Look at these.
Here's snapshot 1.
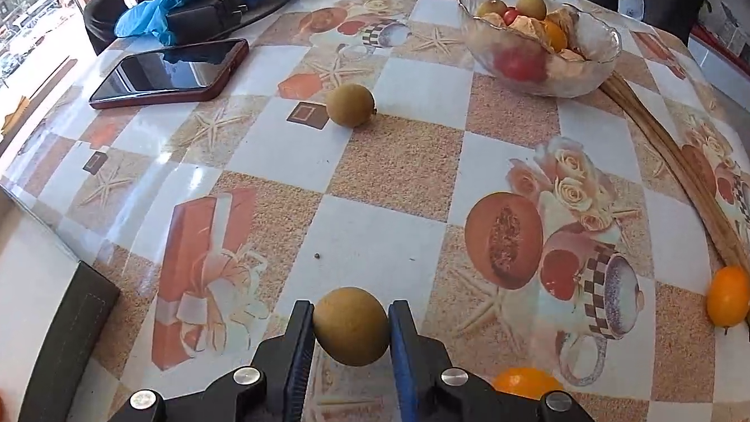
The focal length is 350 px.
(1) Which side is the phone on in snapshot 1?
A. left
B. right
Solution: A. left
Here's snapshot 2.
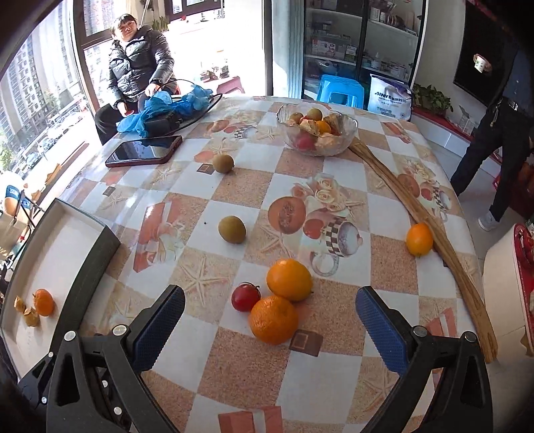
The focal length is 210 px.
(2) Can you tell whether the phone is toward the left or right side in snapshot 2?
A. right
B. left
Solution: B. left
